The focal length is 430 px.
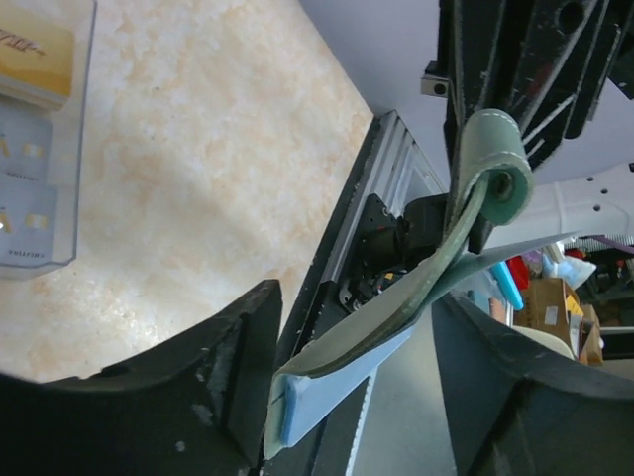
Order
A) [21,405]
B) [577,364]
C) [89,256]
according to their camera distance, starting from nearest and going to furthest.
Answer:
[21,405]
[577,364]
[89,256]

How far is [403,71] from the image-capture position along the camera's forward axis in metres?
0.719

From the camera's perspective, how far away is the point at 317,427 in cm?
47.2

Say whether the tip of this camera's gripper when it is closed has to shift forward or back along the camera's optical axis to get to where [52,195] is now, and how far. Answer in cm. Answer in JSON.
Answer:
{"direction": "forward", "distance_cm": 14.7}

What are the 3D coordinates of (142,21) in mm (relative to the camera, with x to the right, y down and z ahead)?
(-165, -206, 418)

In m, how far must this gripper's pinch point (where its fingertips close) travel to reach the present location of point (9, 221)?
0.237

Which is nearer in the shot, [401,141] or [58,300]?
[58,300]

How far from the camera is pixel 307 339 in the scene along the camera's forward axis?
48.8 cm

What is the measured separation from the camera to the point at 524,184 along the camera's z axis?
116mm

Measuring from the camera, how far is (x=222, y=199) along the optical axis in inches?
17.47

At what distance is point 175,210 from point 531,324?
3.240 m

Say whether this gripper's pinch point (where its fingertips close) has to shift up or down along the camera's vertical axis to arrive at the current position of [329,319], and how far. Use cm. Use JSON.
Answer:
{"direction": "down", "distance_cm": 7.9}

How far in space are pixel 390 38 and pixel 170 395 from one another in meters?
0.722

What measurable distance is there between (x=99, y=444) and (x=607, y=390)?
0.068 meters

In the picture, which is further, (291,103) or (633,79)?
(291,103)

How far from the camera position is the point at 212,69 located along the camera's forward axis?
0.472m

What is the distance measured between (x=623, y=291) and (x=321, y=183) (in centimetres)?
463.1

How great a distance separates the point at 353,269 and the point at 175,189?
0.837ft

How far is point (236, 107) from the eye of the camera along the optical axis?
48.7 cm

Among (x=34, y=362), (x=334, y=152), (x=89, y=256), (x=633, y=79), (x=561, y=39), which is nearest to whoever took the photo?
(x=561, y=39)

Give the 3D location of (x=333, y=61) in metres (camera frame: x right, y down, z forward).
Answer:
(0.026, -0.273, 0.663)

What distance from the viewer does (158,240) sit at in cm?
38.2

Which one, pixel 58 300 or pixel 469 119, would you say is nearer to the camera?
pixel 469 119

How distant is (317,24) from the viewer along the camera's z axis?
66.5cm

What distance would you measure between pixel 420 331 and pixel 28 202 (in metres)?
0.550

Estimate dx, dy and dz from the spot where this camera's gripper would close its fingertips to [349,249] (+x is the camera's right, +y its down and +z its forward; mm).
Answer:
(31, -4, 421)

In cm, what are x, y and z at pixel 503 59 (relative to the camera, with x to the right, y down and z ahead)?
(6.6, -6.3, 14.4)
